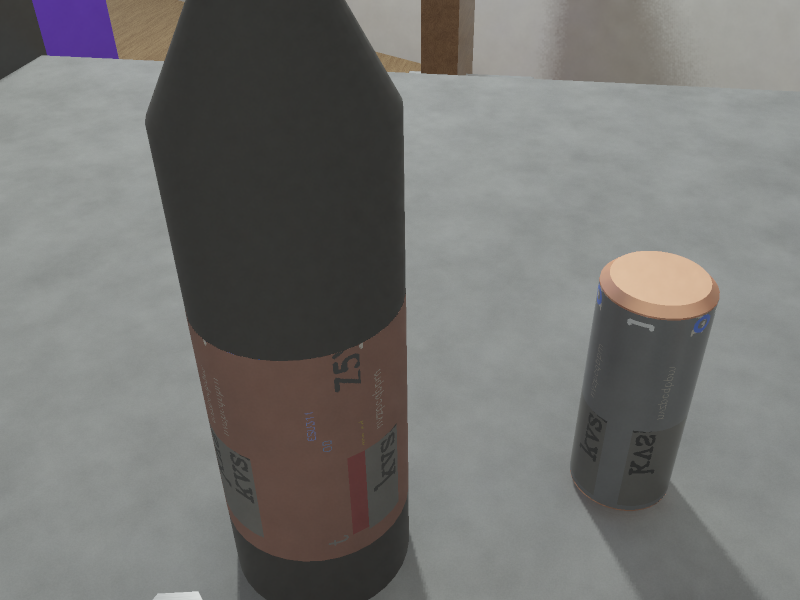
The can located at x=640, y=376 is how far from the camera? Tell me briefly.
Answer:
Maybe 35.9 cm.
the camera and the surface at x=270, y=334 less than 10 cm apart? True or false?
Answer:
false
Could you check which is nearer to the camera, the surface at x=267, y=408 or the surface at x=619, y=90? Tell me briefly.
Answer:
The nearer one is the surface at x=267, y=408.
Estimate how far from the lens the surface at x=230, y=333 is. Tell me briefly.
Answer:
I'd say 27.8 cm.
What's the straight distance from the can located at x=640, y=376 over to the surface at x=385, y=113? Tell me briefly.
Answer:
It comes to 18.3 cm.
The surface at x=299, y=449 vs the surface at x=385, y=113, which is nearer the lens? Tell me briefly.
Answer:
The nearer one is the surface at x=385, y=113.
